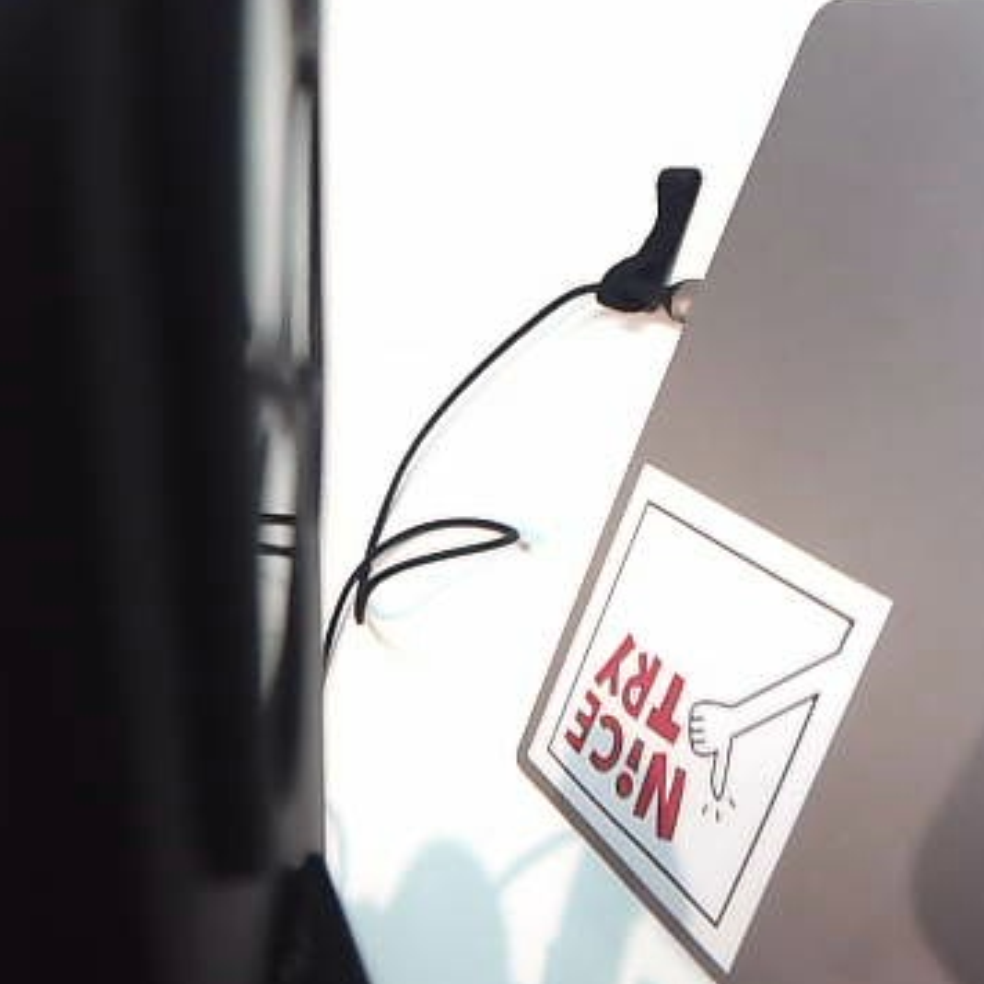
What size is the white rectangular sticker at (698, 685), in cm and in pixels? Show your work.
Actual size ≈ 9.4 cm
Edge pixels: (616, 870), (767, 531)
Apparent size = √((767 − 616)² + (870 − 531)²) = 371 px
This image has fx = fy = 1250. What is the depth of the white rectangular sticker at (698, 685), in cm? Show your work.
Depth = focal length × actual size ÷ apparent size = 1250 × 9.4 ÷ 371 = 31.7 cm
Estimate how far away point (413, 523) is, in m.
0.49
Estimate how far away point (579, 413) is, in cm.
41.5
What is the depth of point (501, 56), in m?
0.53
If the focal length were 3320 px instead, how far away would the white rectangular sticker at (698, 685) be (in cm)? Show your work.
Depth = focal length × actual size ÷ apparent size = 3320 × 9.4 ÷ 371 = 84.1 cm
